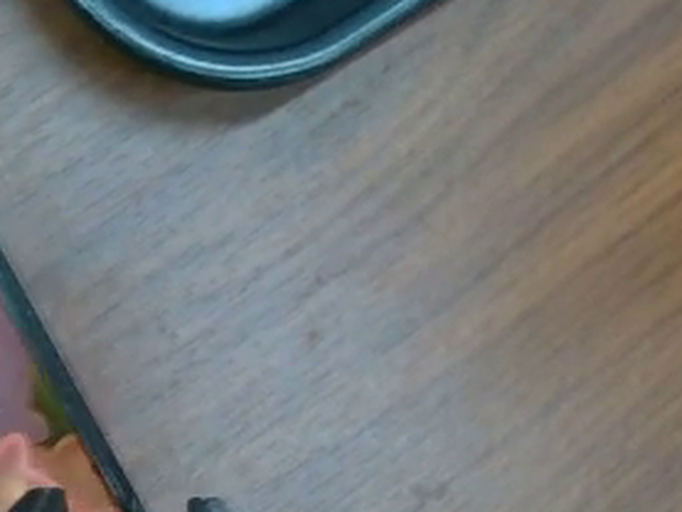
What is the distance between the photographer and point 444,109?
0.704 feet

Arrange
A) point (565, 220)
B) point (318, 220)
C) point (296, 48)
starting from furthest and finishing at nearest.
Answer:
point (565, 220)
point (318, 220)
point (296, 48)

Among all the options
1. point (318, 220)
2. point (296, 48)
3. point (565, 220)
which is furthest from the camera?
point (565, 220)

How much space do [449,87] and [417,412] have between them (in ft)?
0.23

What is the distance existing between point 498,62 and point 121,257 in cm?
9.2

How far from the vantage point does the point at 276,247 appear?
20.1 cm

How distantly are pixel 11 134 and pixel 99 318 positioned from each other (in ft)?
0.13

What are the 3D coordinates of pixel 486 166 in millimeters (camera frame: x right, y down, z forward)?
(30, -19, 218)

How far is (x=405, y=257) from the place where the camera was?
21.1 cm

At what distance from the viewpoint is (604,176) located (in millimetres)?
228

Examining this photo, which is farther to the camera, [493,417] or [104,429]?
[493,417]

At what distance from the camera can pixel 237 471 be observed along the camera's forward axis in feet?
0.65

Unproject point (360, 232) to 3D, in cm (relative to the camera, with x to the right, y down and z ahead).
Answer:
(0.4, -0.5, 20.7)

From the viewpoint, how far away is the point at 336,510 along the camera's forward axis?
20.5 cm

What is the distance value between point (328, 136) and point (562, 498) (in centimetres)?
9.7

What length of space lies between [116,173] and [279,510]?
7.8 cm

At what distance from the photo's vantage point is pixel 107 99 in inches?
7.45

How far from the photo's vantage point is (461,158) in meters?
0.22

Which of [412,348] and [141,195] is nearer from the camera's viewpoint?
[141,195]

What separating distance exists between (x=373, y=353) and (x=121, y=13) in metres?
0.09

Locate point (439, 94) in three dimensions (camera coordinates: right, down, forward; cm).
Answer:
(2.0, -3.4, 21.4)

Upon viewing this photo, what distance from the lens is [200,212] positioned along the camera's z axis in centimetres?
19.5
